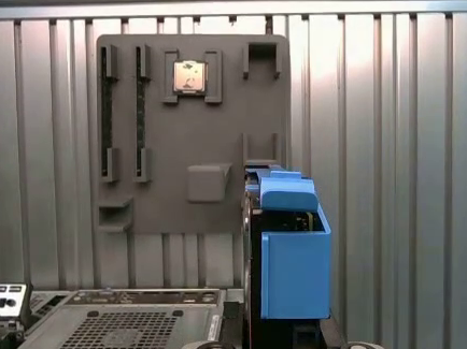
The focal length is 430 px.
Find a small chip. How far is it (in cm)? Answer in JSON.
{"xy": [192, 76], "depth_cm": 44.7}
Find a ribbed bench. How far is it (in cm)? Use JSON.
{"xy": [448, 163], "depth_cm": 47.1}
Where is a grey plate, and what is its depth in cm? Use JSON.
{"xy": [158, 185], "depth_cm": 46.4}
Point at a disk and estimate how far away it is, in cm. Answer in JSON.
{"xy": [292, 253], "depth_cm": 11.7}
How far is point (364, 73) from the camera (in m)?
0.467
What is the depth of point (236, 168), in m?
0.465
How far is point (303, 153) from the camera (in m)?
0.472
